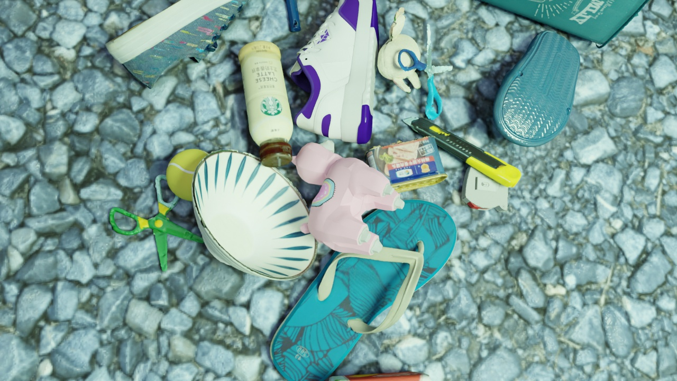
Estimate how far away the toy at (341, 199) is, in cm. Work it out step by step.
Opposite edges: (295, 155), (400, 209)
Real size across the line of sight ~ 14.4 cm
Apparent size = sqrt((400 - 295)**2 + (209 - 155)**2) = 118 px
Focal length ~ 490 px
Depth = focal length * real size / apparent size = 490 * 14.4 / 118 = 59.8 cm
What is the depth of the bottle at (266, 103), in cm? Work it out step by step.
Opposite edges: (257, 40), (278, 167)
Real size across the line of sight ~ 16.6 cm
Apparent size = sqrt((278 - 257)**2 + (167 - 40)**2) = 129 px
Depth = focal length * real size / apparent size = 490 * 16.6 / 129 = 63.1 cm
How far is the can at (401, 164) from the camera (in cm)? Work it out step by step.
Opposite edges: (369, 166), (438, 151)
Real size across the line of sight ~ 9.3 cm
Apparent size = sqrt((438 - 369)**2 + (166 - 151)**2) = 71 px
Depth = focal length * real size / apparent size = 490 * 9.3 / 71 = 64.2 cm
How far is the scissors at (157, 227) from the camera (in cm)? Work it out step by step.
Opposite edges: (117, 207), (162, 271)
Real size across the line of sight ~ 10.0 cm
Apparent size = sqrt((162 - 117)**2 + (271 - 207)**2) = 78 px
Depth = focal length * real size / apparent size = 490 * 10.0 / 78 = 62.8 cm
